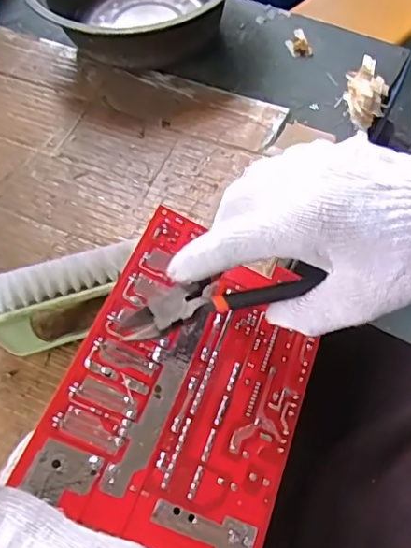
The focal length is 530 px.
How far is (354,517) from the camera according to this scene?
16.90 inches

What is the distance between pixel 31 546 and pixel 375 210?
20.2 centimetres

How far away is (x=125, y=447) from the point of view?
0.27 meters

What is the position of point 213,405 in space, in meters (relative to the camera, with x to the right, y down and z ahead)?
(0.005, 0.074, 0.297)

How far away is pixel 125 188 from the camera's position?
0.44m

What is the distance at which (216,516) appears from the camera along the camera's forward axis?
0.880ft

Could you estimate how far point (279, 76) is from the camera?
0.49 metres

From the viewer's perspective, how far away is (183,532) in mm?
261

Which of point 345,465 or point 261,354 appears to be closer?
point 261,354

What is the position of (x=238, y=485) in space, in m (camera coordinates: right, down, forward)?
(0.018, 0.114, 0.279)

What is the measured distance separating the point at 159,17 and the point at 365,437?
446 millimetres

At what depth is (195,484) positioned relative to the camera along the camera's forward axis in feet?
0.90

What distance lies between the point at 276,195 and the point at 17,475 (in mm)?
180

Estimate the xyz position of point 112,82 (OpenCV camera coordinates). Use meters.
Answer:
(-0.080, -0.167, 0.498)

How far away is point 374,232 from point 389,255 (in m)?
0.01

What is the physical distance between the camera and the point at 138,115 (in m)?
0.48

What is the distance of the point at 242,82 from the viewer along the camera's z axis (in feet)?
1.61

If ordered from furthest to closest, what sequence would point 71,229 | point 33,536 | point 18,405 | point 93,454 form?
point 71,229, point 18,405, point 93,454, point 33,536

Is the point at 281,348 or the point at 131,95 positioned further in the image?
the point at 131,95

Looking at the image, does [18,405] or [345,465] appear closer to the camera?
[18,405]

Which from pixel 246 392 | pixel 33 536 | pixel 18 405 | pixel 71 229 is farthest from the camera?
pixel 71 229

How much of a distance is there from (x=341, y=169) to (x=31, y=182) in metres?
0.28

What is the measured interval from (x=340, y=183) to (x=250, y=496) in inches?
6.63
